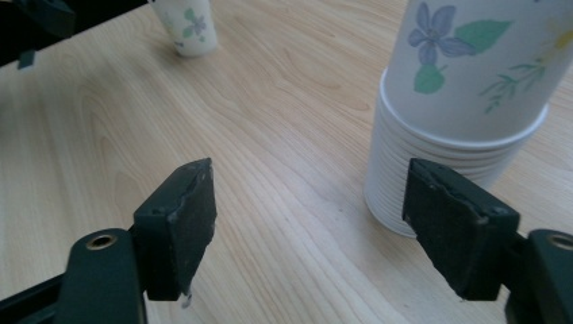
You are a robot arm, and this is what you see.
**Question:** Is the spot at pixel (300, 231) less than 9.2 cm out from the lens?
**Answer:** No

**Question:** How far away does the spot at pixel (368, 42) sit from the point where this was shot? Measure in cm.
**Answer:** About 34 cm from the camera.

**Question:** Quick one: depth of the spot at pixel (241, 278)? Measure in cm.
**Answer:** Roughly 20 cm from the viewpoint.

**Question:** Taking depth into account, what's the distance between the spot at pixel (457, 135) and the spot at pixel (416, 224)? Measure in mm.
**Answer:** My estimate is 49 mm.

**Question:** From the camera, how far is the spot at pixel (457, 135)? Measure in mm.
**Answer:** Roughly 120 mm from the viewpoint.

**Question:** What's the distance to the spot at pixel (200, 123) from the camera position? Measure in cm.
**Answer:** Maybe 30 cm.

